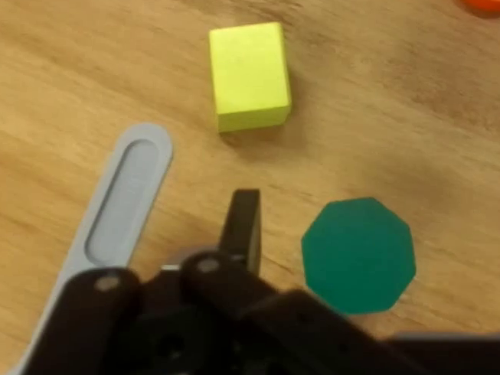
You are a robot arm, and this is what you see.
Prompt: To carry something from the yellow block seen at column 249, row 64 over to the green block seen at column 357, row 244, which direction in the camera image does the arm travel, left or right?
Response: Right

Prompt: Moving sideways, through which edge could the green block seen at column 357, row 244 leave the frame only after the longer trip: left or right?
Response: Left

